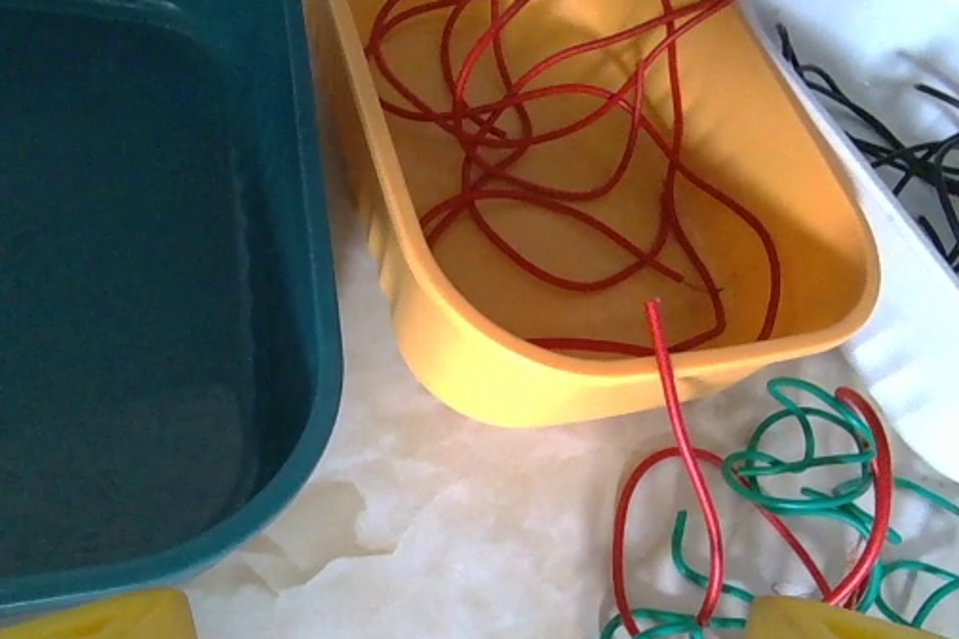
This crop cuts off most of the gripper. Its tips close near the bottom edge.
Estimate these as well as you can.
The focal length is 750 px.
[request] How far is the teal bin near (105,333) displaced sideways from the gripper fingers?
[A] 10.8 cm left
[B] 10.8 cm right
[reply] A
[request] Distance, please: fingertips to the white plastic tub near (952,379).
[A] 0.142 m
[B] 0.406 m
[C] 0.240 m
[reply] C
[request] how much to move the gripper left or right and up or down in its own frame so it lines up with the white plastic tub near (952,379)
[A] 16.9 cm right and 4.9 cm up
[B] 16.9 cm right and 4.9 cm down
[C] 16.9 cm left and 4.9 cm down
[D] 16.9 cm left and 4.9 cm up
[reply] B
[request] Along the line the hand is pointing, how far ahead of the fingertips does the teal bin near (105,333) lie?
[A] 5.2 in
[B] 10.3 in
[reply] A
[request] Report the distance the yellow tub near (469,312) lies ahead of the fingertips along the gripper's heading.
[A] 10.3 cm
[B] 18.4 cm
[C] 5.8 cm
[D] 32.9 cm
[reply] A
